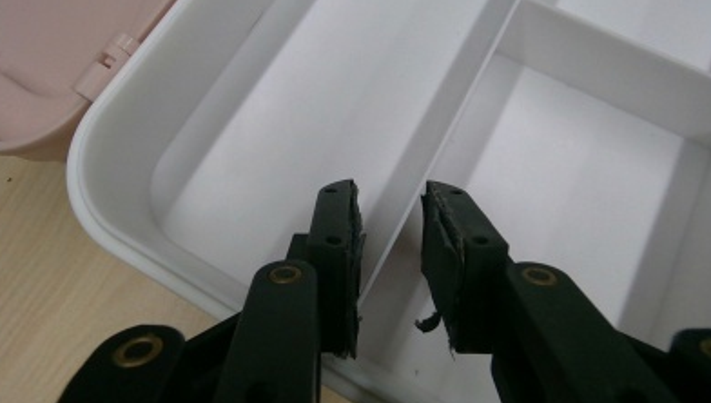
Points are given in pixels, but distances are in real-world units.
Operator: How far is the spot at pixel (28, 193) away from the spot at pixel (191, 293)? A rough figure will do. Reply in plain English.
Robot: From the spot at pixel (28, 193) to the spot at pixel (191, 293) it is 0.22 m.
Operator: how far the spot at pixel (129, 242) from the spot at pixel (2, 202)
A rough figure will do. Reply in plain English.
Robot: The vector from the spot at pixel (129, 242) to the spot at pixel (2, 202) has a length of 0.20 m.
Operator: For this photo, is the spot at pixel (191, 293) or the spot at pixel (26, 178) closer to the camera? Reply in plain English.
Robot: Between the spot at pixel (191, 293) and the spot at pixel (26, 178), the one that comes first in depth is the spot at pixel (191, 293).
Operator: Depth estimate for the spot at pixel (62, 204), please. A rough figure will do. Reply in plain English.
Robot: Relative to the camera, the spot at pixel (62, 204) sits at a depth of 0.23 m.
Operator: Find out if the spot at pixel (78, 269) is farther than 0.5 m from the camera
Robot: no
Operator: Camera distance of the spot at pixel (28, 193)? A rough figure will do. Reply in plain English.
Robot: Measured from the camera, the spot at pixel (28, 193) is 0.23 m away.
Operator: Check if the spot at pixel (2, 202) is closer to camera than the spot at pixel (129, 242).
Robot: no
